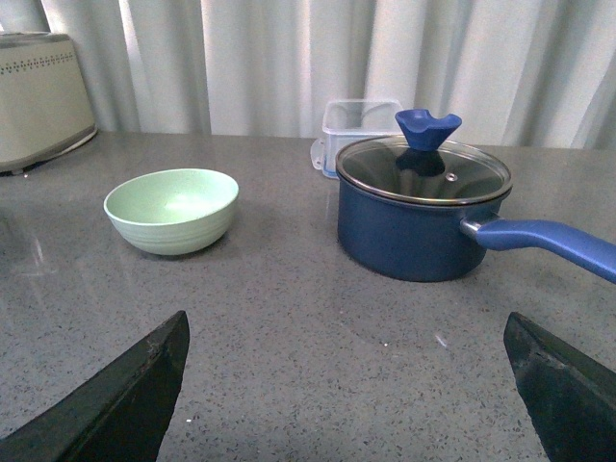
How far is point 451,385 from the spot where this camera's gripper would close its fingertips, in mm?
209

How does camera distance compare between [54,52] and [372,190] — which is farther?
[54,52]

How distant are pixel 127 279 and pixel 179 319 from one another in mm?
310

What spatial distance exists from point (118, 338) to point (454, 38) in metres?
0.700

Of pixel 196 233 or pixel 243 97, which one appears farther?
pixel 243 97

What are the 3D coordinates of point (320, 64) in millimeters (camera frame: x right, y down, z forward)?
(21, -310, 692)

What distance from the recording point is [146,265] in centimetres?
38.8

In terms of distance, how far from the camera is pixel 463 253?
1.150ft

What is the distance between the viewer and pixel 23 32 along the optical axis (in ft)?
2.251

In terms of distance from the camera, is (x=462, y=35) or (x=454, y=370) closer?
(x=454, y=370)

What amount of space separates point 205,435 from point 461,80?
701mm

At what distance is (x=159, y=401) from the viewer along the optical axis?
0.083m

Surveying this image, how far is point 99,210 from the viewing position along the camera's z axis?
0.493 m

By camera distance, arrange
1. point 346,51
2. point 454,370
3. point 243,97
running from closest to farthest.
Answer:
point 454,370, point 346,51, point 243,97

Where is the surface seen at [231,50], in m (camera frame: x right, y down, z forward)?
(-0.139, -0.334, 0.687)

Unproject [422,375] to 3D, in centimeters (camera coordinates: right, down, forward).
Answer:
(8.2, 10.1, 27.5)

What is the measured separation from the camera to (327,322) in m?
0.320

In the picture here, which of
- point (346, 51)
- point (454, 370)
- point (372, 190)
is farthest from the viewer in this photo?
point (346, 51)

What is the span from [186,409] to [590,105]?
815 millimetres

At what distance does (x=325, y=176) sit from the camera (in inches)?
23.31

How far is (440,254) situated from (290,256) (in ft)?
0.493

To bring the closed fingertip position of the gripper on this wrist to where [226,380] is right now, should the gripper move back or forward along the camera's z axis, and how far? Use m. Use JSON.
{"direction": "forward", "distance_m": 0.169}

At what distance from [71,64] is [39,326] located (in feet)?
1.878

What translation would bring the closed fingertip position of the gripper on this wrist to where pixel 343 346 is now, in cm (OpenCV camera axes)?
(1.9, 6.3, 19.8)

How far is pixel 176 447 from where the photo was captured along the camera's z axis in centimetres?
22.9

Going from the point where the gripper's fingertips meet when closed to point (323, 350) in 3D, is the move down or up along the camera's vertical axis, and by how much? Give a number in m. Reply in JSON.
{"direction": "down", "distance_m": 0.066}

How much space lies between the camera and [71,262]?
39.2cm
